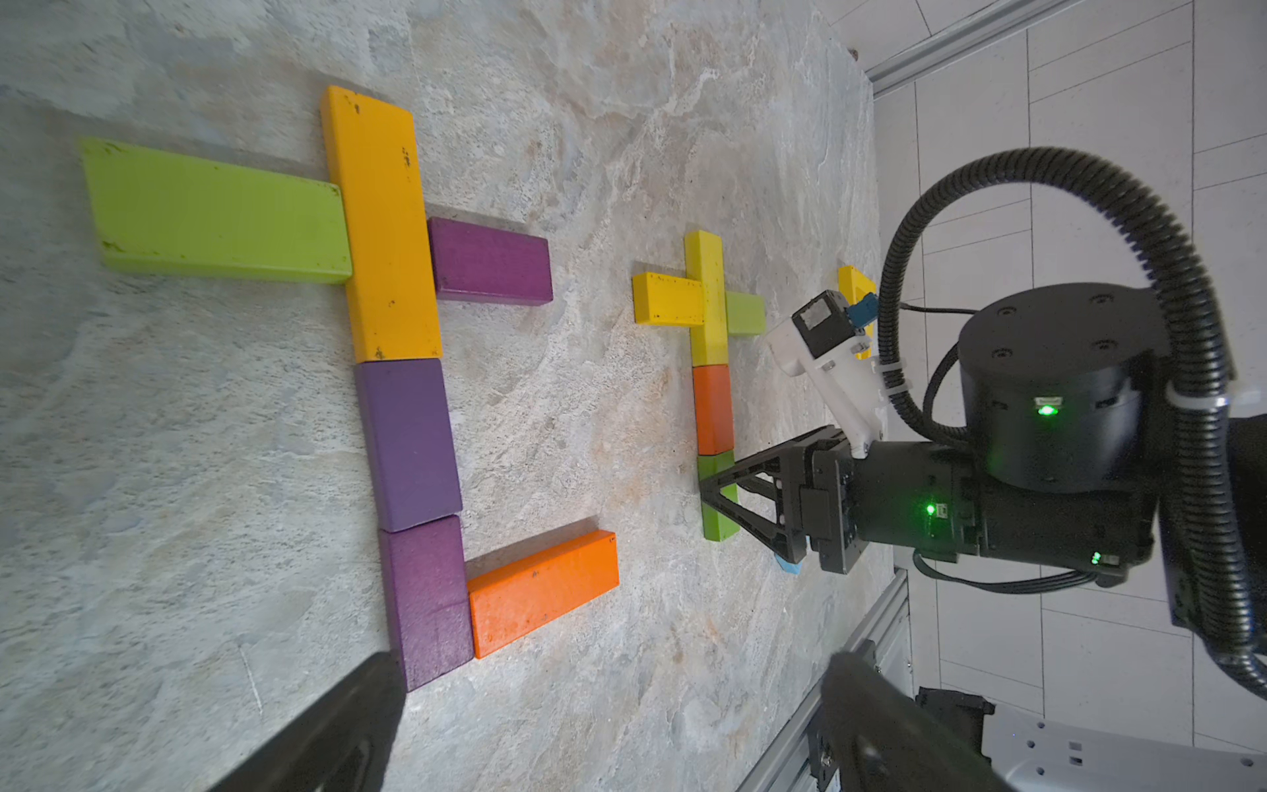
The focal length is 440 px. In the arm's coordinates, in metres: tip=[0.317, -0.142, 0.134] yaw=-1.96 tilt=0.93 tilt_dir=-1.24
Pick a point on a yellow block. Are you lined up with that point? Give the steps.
Yellow block: at (371, 144)
Going straight down, the gripper lands at: (418, 574)
Gap right in the picture ≈ -0.025 m
Gap up in the picture ≈ 0.149 m
Picture right, in the arm's axes = (cos(yaw), sin(yaw)) = (cos(-1.96), sin(-1.96)) = (-0.379, -0.925)
Picture up, in the arm's axes = (-sin(yaw), cos(yaw)) = (0.925, -0.379)
Move = gap right × picture right + gap up × picture up = -0.025 × (-0.379, -0.925) + 0.149 × (0.925, -0.379) = (0.147, -0.033) m
New position = tip + move = (0.317, -0.142) + (0.147, -0.033) = (0.464, -0.175) m
Length of the move = √(0.147² + (-0.033)²) = 0.151 m
Lined up (within 0.02 m)? 0.151 ≥ 0.02, so no
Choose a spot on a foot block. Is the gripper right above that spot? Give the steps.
Foot block: at (548, 584)
Going straight down, the gripper lands at: (418, 574)
Gap right in the picture ≈ 0.061 m
Gap up in the picture ≈ -0.015 m
Picture right, in the arm's axes = (cos(yaw), sin(yaw)) = (cos(-1.96), sin(-1.96)) = (-0.379, -0.925)
Picture up, in the arm's axes = (-sin(yaw), cos(yaw)) = (0.925, -0.379)
Move = gap right × picture right + gap up × picture up = 0.061 × (-0.379, -0.925) + (-0.015) × (0.925, -0.379) = (-0.037, -0.051) m
New position = tip + move = (0.317, -0.142) + (-0.037, -0.051) = (0.280, -0.193) m
Length of the move = √((-0.037)² + (-0.051)²) = 0.063 m
Lined up (within 0.02 m)? 0.063 ≥ 0.02, so no
